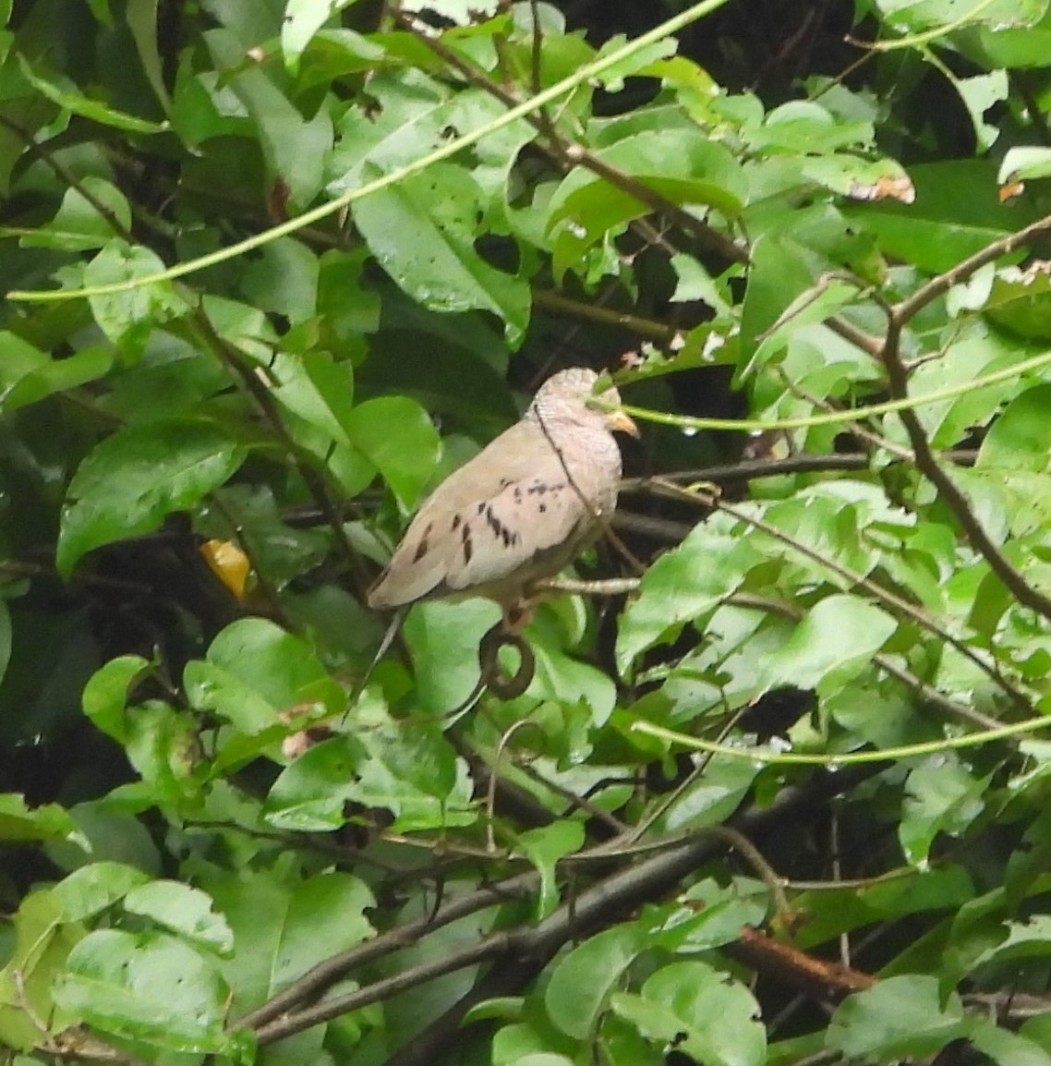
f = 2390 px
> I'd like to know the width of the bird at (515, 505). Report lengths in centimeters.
6.3 cm
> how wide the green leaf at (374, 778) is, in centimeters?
5.5 cm
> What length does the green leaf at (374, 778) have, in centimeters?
8.2 cm
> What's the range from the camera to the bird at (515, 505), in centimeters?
107.2 cm
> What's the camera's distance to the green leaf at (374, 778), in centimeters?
99.1 cm
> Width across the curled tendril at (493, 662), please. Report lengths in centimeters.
2.4 cm
